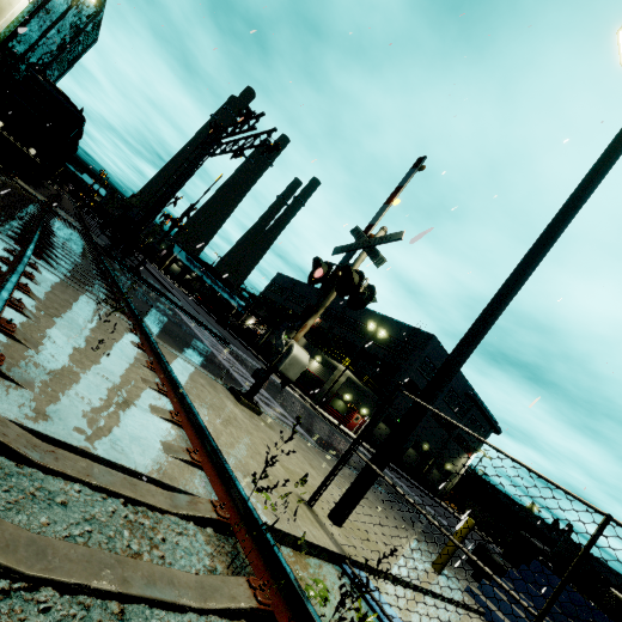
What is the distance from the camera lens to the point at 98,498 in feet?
7.19

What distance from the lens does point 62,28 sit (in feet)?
95.3

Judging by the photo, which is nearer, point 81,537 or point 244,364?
point 81,537

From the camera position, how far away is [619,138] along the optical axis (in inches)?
242

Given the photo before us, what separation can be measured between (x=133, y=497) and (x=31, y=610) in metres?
1.03

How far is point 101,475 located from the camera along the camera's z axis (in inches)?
91.7

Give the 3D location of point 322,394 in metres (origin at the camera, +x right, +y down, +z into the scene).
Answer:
(1.14, 8.61, 38.89)

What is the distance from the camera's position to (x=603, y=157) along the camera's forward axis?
20.0 ft

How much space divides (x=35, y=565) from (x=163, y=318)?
13.4 m

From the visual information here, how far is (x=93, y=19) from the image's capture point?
3363 cm

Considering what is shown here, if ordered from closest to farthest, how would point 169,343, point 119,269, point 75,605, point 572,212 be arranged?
point 75,605
point 572,212
point 169,343
point 119,269

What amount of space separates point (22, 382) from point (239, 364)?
59.3 feet

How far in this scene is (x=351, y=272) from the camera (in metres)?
8.40

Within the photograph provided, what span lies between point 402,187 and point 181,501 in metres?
9.01

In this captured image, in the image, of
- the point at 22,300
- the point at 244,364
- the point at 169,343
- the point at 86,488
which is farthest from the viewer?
the point at 244,364

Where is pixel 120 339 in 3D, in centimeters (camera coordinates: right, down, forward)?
(-287, 43, 566)

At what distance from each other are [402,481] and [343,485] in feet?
94.9

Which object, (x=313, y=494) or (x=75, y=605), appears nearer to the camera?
(x=75, y=605)

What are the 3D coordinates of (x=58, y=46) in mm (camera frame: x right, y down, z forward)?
(-20307, -21139, 31448)

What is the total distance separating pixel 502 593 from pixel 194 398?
7.77 metres

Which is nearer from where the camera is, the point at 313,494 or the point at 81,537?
the point at 81,537

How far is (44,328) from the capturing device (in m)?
3.85

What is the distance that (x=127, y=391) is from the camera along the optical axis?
392 cm
